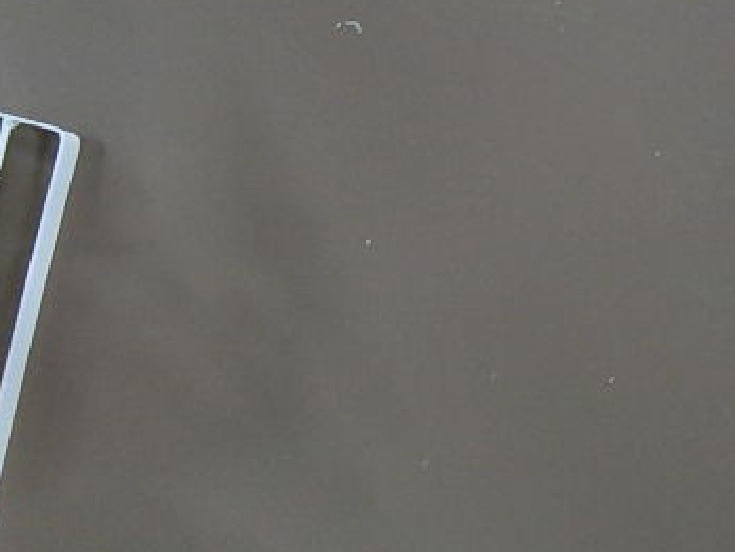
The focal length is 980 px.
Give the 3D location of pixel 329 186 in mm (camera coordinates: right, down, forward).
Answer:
(-16, -38, 415)

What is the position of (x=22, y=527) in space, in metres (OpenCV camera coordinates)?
(-0.146, 0.107, 0.438)

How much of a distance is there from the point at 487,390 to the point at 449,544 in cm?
6.5

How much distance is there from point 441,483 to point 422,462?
0.038 feet

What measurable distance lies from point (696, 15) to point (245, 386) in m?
0.243

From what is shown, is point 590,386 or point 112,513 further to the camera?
point 112,513

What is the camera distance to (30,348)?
0.437 meters

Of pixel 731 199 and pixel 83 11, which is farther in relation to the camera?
pixel 83 11

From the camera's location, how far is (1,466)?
43.9 cm

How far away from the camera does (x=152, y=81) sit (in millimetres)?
429

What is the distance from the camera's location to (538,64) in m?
0.400

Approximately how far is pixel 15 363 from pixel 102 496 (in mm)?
68

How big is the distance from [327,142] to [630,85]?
5.07 inches

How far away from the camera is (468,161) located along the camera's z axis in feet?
1.330

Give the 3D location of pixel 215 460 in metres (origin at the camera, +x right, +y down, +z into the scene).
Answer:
(-0.063, 0.077, 0.423)

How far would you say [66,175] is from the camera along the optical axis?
43.2 centimetres

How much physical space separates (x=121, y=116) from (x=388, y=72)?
0.117 metres

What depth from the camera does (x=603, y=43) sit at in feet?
1.299

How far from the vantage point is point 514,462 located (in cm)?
40.1

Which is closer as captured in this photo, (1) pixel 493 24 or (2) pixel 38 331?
(1) pixel 493 24

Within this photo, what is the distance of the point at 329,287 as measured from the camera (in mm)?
415
